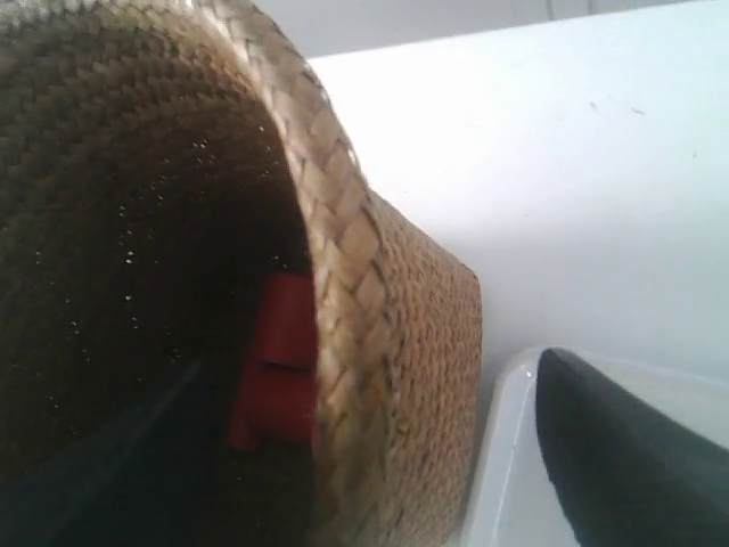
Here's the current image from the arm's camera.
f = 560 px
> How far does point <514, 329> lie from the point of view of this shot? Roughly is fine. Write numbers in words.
Thirty-one centimetres.
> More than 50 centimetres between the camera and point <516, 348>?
No.
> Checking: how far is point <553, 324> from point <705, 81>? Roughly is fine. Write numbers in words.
Sixteen centimetres.
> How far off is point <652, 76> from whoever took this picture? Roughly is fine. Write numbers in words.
Thirty-two centimetres.
